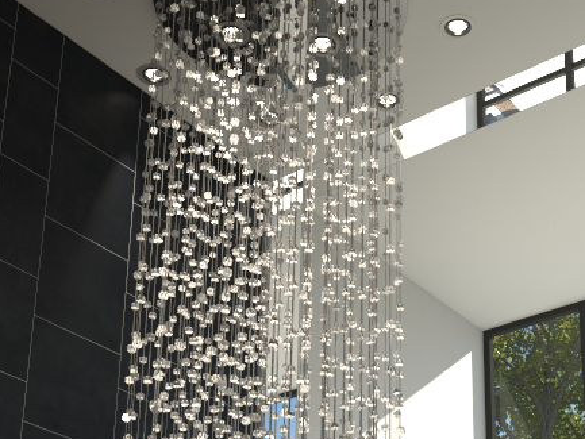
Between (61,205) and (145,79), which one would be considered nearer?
(61,205)

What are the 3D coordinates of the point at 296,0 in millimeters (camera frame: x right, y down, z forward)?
(37, -1083, 6440)

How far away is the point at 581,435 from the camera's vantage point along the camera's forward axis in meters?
8.47

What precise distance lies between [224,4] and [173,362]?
6.17 feet

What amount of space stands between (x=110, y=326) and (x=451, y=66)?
2376 mm

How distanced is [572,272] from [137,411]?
3837 millimetres

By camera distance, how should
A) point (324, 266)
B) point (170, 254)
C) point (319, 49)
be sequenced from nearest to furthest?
point (324, 266)
point (170, 254)
point (319, 49)

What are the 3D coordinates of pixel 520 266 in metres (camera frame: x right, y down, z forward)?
(1.67, 0.33, 8.60)

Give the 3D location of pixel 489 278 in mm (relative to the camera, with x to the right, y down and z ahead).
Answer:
(1471, 430, 8773)

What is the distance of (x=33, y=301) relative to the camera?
5.91m

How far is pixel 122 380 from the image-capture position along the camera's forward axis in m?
6.19

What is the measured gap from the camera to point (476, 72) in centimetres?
683

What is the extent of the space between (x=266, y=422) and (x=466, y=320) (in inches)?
112

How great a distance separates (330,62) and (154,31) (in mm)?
986

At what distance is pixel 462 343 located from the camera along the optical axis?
9.17 metres

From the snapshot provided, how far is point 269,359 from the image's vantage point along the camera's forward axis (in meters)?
7.20

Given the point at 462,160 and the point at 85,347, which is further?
the point at 462,160

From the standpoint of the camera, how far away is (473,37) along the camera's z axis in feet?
21.6

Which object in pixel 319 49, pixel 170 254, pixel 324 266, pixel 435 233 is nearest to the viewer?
pixel 324 266

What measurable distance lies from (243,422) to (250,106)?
7.71ft

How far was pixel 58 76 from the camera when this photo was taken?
662 centimetres

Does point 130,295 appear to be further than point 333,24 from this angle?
Yes

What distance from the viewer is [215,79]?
225 inches
